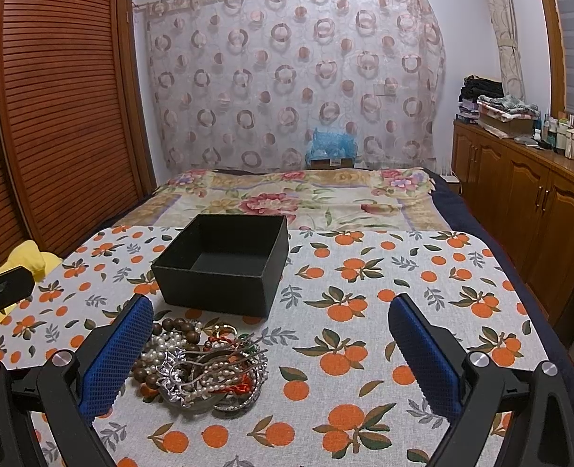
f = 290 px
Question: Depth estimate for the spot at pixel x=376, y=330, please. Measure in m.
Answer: Around 0.266 m.

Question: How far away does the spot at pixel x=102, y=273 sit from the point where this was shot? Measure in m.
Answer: Around 0.373 m.

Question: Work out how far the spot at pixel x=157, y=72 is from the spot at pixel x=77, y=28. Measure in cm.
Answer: Around 128.4 cm.

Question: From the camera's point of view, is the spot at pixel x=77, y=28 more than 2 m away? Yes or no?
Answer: No.

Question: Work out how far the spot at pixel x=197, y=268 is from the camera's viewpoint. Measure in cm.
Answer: Around 37.2 cm.

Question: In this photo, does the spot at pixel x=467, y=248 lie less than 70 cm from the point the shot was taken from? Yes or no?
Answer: Yes.

